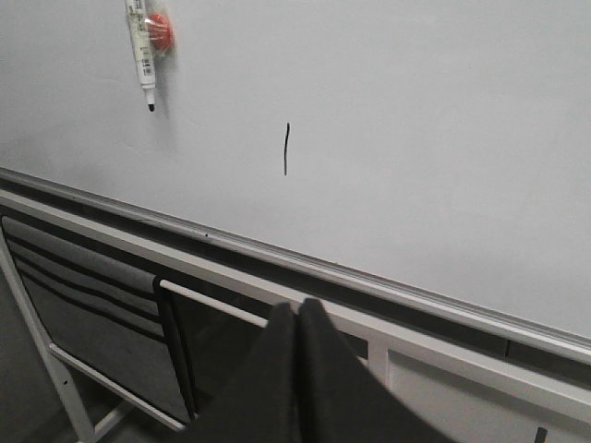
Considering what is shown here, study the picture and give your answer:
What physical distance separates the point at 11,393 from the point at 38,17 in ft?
3.161

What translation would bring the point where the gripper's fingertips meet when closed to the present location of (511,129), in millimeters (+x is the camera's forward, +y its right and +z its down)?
(164, 130, -83)

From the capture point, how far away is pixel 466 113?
0.291 metres

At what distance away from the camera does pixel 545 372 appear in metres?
0.349

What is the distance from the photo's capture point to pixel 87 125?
517 millimetres

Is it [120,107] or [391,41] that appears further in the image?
[120,107]

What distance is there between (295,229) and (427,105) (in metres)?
0.166

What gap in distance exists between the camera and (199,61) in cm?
38.8

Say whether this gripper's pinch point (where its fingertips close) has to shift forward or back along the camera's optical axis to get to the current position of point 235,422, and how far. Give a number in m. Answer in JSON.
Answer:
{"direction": "back", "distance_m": 0.052}

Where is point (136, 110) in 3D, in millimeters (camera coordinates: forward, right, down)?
(459, -165, -103)

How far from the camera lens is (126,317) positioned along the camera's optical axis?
2.191 feet

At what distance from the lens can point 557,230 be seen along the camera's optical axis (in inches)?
11.52

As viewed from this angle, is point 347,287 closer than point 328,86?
No

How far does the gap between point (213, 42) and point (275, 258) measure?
0.656ft

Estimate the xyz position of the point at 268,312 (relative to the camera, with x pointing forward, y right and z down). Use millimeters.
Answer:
(492, -34, 110)

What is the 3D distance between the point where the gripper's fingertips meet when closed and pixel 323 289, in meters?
0.326

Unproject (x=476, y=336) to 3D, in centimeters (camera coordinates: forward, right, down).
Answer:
(36.4, 14.2, 10.0)

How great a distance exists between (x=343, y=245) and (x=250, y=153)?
115mm

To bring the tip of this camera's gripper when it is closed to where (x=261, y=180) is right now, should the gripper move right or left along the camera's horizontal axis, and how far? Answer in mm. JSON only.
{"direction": "left", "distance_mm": 35}

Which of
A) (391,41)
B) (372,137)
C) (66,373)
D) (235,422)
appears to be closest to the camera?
(235,422)

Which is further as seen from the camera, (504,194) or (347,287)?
(347,287)

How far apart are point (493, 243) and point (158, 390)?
61.8 cm

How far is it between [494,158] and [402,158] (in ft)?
0.203

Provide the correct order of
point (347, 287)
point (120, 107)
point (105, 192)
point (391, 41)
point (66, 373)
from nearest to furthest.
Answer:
point (391, 41), point (347, 287), point (120, 107), point (105, 192), point (66, 373)

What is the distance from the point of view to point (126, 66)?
439mm

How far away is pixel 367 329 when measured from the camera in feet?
1.357

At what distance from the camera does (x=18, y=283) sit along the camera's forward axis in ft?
2.892
